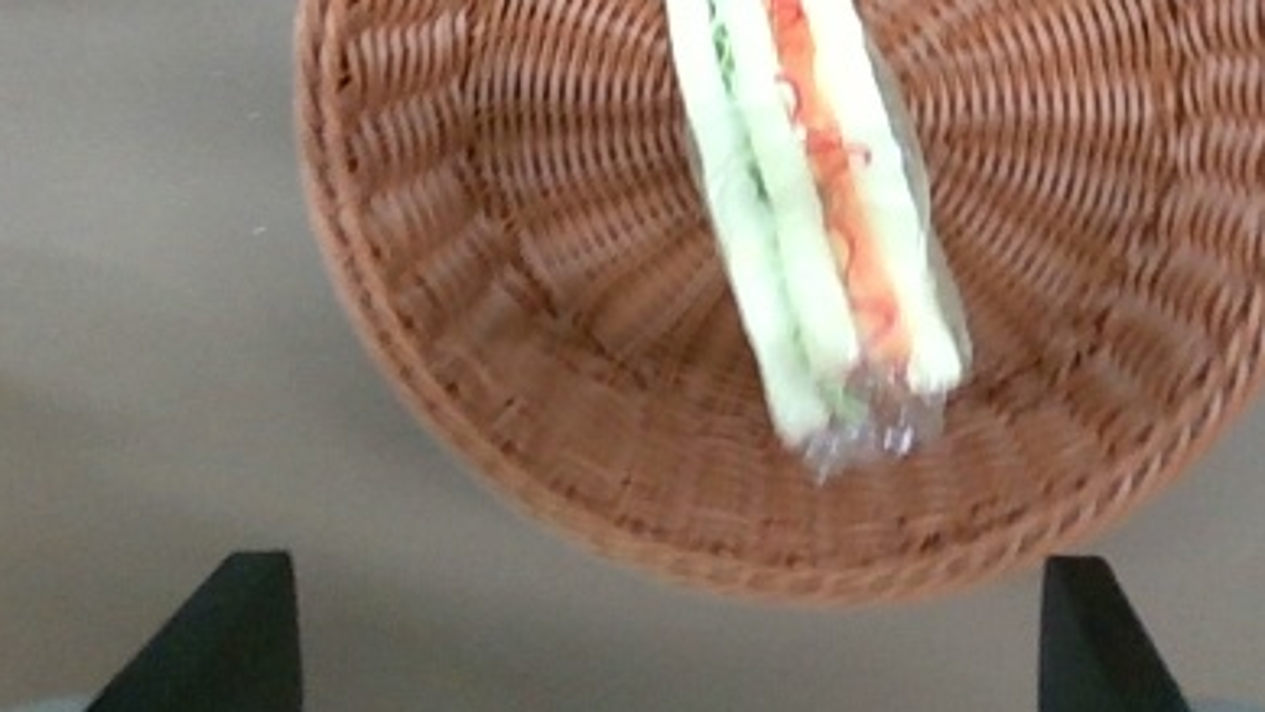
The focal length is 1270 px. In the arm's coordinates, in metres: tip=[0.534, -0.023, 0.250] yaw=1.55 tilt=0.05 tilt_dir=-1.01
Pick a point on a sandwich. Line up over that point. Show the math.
Sandwich: pixel (814, 177)
Spot straight below the gripper: (743, 270)
Error right in the picture ≈ 0.017 m
Error up in the picture ≈ 0.021 m
Picture right, in the arm's axes = (cos(yaw), sin(yaw)) = (cos(1.55), sin(1.55)) = (0.021, 1.000)
Picture up, in the arm's axes = (-sin(yaw), cos(yaw)) = (-1.000, 0.021)
Move = error right × picture right + error up × picture up = 0.017 × (0.021, 1.000) + 0.021 × (-1.000, 0.021) = (-0.021, 0.017) m
Goal = tip + move = (0.534, -0.023) + (-0.021, 0.017) = (0.513, -0.006) m
Length of the move = √((-0.021)² + 0.017²) = 0.027 m
Lined up to begin with (within 0.02 m)? 0.027 ≥ 0.02, so no
